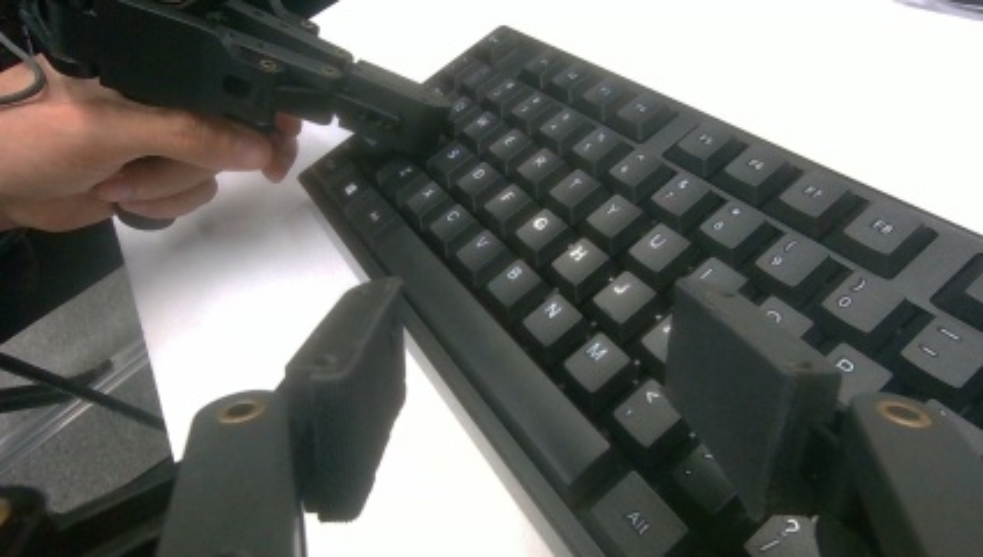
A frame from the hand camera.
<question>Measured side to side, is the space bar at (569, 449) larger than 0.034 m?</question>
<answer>no</answer>
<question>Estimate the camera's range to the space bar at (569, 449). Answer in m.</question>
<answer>0.125</answer>
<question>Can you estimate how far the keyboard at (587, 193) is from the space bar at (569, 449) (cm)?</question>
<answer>8.3</answer>
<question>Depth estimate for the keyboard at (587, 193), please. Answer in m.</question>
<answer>0.168</answer>
